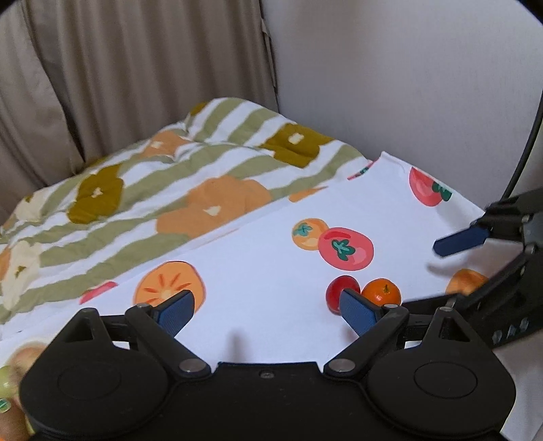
the red tomato seen at (348, 250) breadth:
2.4 inches
the flowered striped quilt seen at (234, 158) vs the red tomato seen at (348, 250) farther:
The flowered striped quilt
distance between the flowered striped quilt seen at (234, 158) and the red tomato seen at (348, 250):
20.9 inches
